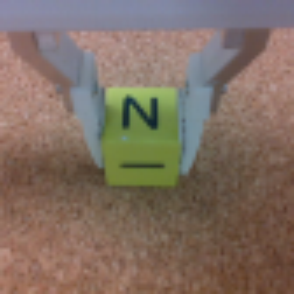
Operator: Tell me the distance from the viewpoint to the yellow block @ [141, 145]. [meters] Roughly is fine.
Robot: I'd say 0.17 m.
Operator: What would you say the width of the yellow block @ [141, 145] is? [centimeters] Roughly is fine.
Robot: Maybe 3 cm.
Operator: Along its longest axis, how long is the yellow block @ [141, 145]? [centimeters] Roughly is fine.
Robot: Approximately 5 cm.
